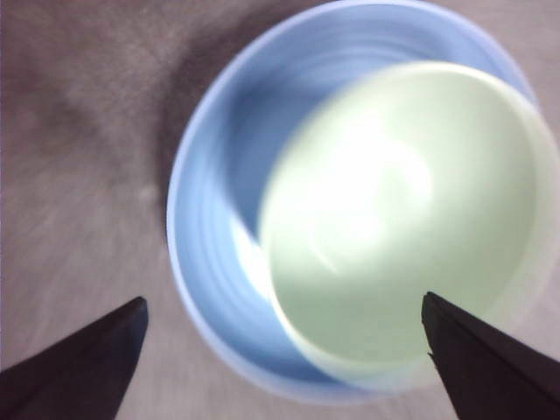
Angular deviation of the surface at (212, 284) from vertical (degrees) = 60 deg
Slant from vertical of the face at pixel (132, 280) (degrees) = 90 deg
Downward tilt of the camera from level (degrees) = 71 deg
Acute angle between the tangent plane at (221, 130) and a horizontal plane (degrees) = 31 deg
